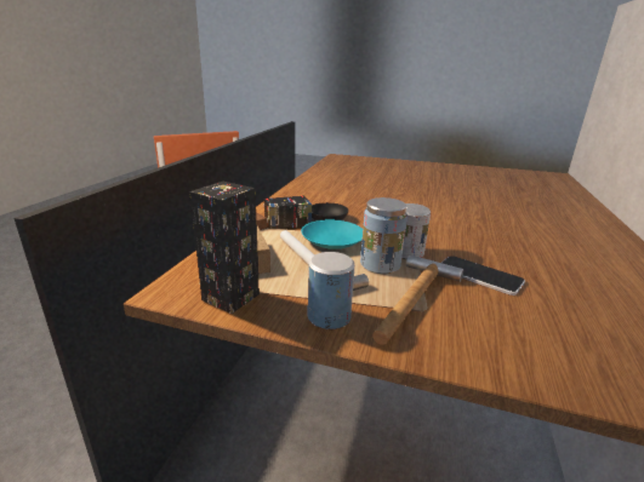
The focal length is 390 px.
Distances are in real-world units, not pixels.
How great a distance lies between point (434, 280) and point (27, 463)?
4.537 feet

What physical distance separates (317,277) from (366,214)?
0.752 feet

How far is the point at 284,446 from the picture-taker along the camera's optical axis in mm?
1298

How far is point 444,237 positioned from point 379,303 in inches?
14.71

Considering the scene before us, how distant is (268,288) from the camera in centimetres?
73.9

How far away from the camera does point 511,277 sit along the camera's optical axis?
2.633ft

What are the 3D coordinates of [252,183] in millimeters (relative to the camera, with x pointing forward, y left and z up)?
(1536, 278, 231)

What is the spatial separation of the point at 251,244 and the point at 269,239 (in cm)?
28.8

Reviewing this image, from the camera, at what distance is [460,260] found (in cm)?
86.3

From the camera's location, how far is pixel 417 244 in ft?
2.796

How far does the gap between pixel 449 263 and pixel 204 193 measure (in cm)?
53.8

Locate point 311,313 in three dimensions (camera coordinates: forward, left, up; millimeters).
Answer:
(638, 18, -119)

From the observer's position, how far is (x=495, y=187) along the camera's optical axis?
1433mm

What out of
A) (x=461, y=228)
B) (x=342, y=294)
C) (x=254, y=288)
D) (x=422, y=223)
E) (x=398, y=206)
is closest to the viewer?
(x=342, y=294)

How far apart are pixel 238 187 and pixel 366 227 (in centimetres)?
28.0

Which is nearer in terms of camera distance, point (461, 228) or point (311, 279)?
point (311, 279)

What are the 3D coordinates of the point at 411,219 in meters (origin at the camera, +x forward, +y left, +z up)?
(0.829, -0.189, 0.045)

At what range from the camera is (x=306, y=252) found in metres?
0.833

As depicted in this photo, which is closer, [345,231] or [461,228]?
[345,231]

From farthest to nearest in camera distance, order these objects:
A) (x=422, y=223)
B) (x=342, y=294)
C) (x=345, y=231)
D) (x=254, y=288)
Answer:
(x=345, y=231) > (x=422, y=223) > (x=254, y=288) > (x=342, y=294)

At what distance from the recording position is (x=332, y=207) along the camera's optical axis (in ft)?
3.650

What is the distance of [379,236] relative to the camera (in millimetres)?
770

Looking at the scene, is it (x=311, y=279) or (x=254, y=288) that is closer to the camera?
(x=311, y=279)
